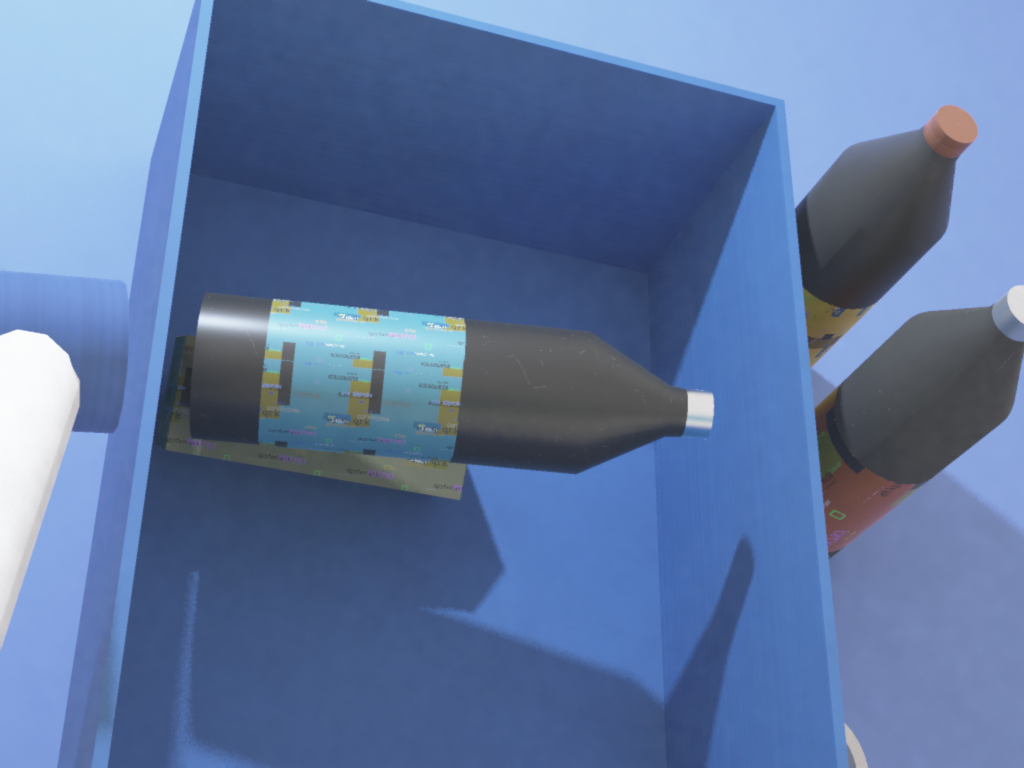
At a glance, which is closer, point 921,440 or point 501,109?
point 921,440

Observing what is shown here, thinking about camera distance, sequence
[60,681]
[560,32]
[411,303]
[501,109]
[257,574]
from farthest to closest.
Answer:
[560,32]
[411,303]
[501,109]
[257,574]
[60,681]

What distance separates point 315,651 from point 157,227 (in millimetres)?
287

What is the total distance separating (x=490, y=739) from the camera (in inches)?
42.12

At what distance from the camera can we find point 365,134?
1163 mm

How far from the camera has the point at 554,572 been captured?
1147 mm

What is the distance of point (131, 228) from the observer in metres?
1.17

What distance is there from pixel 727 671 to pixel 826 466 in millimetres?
164

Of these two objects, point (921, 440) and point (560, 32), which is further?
point (560, 32)

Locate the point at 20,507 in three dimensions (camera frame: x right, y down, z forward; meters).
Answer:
(-0.199, 0.050, 0.667)

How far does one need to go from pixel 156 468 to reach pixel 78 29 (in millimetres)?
368

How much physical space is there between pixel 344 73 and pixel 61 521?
0.35 meters

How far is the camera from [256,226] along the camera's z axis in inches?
47.28

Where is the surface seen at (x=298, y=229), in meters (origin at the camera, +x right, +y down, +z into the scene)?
(-0.157, -0.114, 1.213)

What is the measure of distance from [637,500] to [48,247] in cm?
45.2

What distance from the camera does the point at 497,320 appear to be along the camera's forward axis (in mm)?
1235

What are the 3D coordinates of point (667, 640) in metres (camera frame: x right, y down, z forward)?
(0.108, 0.177, 1.141)

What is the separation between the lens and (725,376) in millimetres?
1130

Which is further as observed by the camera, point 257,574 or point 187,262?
point 187,262

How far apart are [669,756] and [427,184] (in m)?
0.44

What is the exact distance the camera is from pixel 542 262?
1277 millimetres

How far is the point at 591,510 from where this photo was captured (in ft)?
3.88

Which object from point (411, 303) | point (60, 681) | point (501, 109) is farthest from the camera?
point (411, 303)
